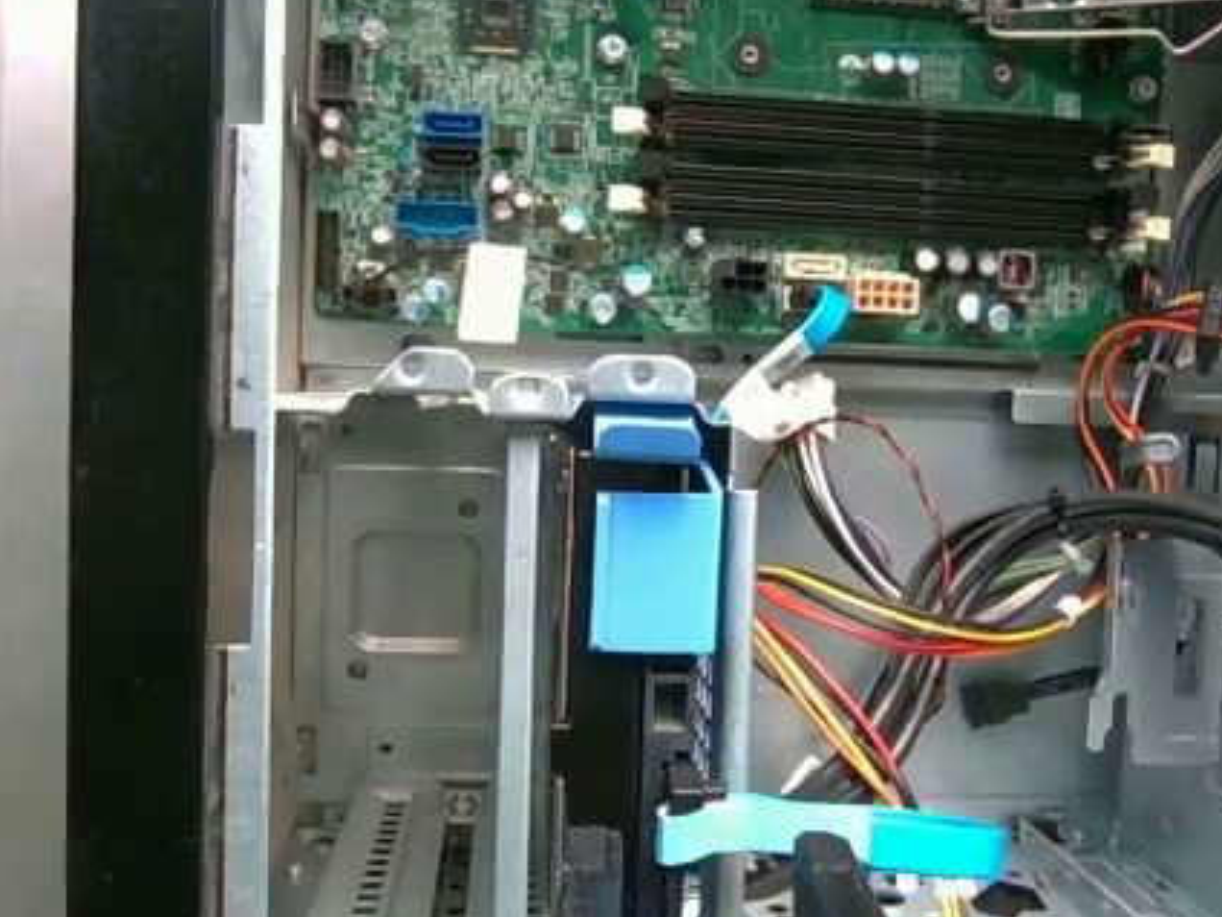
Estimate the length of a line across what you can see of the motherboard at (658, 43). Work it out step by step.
Physical size ≈ 24.5 cm
Endpoints: (315, 43), (1168, 43)
Size in the image = 1168 - 315 = 853 px
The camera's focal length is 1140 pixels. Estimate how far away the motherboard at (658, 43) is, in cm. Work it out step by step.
Distance from the camera = focal length × physical size / size in the image = 1140 × 24.5 / 853 = 32.7 cm
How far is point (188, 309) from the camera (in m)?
0.159
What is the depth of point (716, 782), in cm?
18.8
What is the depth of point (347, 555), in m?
0.332
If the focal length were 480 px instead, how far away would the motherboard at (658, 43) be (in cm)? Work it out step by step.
Distance from the camera = focal length × physical size / size in the image = 480 × 24.5 / 853 = 13.8 cm
